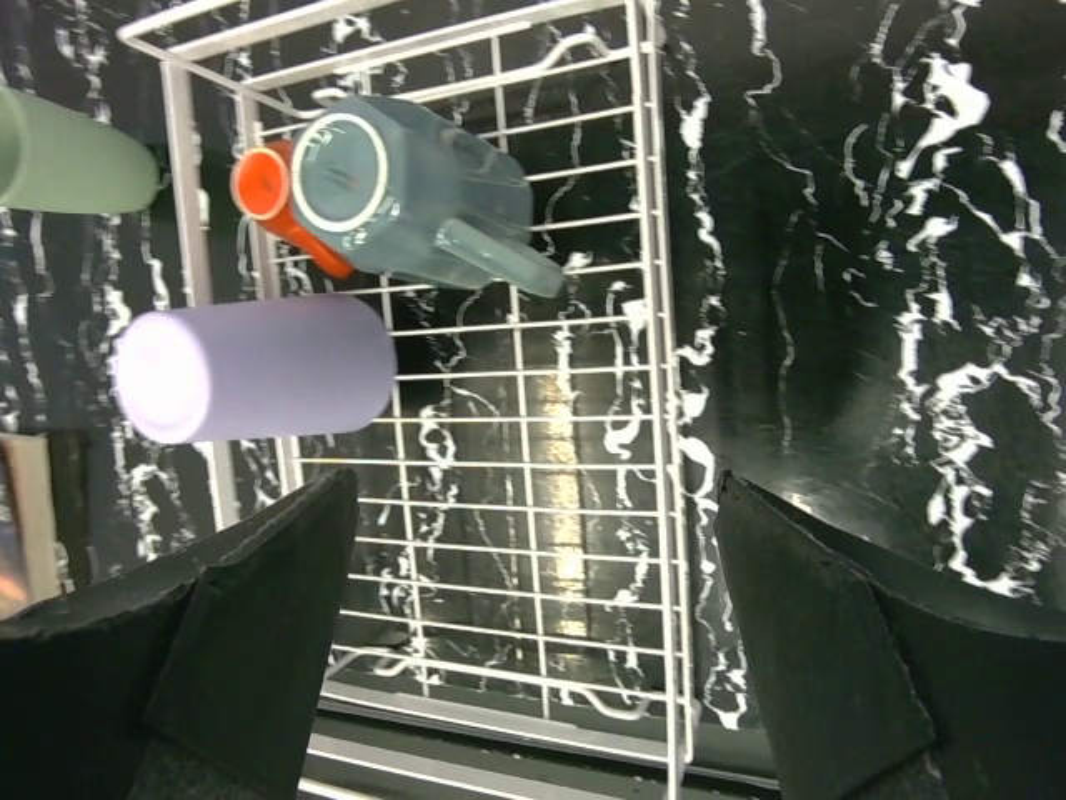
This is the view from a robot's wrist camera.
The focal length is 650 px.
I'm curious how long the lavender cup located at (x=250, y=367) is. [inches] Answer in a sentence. The physical length of the lavender cup located at (x=250, y=367) comes to roughly 5.7 in.
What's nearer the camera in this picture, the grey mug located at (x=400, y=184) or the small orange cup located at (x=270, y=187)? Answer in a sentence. Comparing the grey mug located at (x=400, y=184) and the small orange cup located at (x=270, y=187), the smaller distance from the camera belongs to the grey mug.
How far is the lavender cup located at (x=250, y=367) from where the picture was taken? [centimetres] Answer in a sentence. The lavender cup located at (x=250, y=367) lies at roughly 30.1 cm from the camera.
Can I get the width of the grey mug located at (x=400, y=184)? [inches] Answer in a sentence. Width-wise, the grey mug located at (x=400, y=184) comes in at 2.8 in.
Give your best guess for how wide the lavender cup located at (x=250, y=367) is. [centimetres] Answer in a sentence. From the image, the width of the lavender cup located at (x=250, y=367) is estimated at 6.9 cm.
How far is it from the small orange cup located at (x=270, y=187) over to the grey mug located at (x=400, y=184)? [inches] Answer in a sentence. From the small orange cup located at (x=270, y=187) to the grey mug located at (x=400, y=184) it is 5.1 in.
